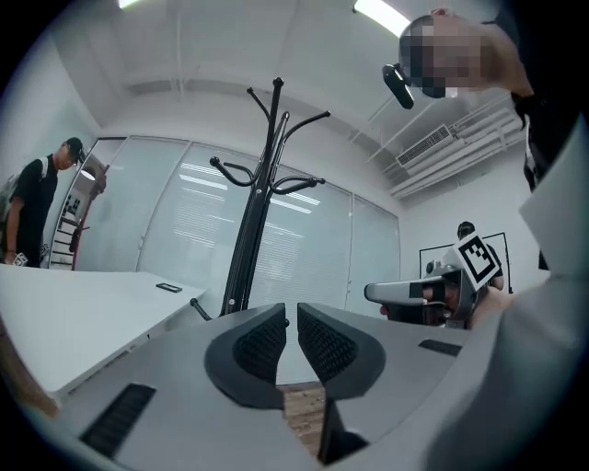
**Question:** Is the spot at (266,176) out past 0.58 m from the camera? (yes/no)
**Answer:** No

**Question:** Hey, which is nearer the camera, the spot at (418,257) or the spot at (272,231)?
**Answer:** The spot at (272,231)

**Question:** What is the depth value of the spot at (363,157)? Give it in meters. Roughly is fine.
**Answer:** 2.0 m

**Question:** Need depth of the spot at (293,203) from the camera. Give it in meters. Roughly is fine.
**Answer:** 1.5 m

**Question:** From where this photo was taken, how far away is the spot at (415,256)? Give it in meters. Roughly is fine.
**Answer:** 1.7 m

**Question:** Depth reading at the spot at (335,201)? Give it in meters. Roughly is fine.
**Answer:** 1.7 m

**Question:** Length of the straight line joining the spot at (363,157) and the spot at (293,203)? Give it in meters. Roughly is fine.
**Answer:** 1.6 m

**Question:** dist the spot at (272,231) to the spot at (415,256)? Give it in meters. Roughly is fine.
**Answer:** 2.1 m

